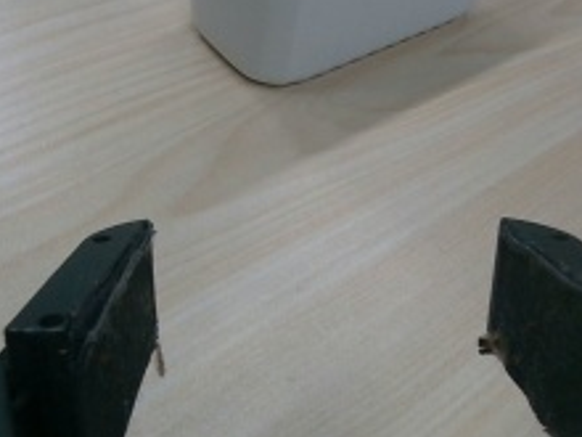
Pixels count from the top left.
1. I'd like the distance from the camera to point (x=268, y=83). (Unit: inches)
9.6 inches
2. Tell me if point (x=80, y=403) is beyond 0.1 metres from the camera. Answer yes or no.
no
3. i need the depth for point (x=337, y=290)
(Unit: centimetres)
18.9 centimetres
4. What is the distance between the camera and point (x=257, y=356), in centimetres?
17.1 centimetres
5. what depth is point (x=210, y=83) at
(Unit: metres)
0.243 metres
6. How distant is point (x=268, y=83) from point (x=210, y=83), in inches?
1.0 inches
